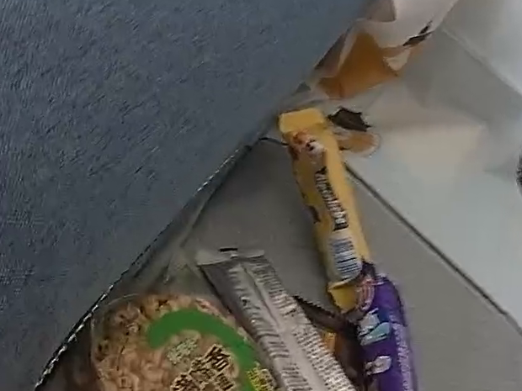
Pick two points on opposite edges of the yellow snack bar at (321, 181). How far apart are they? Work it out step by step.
Physical size ≈ 11.2 cm
Edge pixels: (300, 110), (356, 292)
Size in pixels = √((356 − 300)² + (292 − 110)²) = 190 px
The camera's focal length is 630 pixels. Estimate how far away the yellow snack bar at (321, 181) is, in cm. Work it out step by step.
Distance from the camera = focal length × physical size ÷ size in pixels = 630 × 11.2 ÷ 190 = 37.1 cm
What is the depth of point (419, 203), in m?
0.453
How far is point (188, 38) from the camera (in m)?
0.190
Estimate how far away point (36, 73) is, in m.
0.134
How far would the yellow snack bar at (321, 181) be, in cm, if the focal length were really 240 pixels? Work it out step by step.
Distance from the camera = focal length × physical size ÷ size in pixels = 240 × 11.2 ÷ 190 = 14.1 cm
